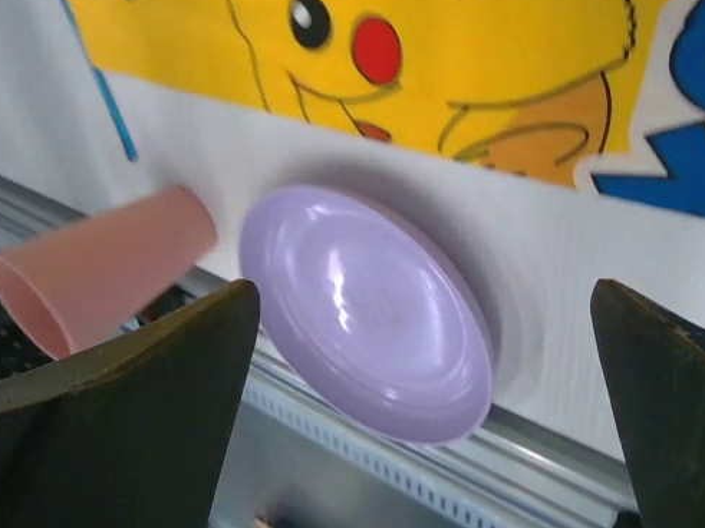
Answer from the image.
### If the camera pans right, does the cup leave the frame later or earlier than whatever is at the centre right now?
earlier

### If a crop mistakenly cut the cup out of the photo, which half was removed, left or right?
left

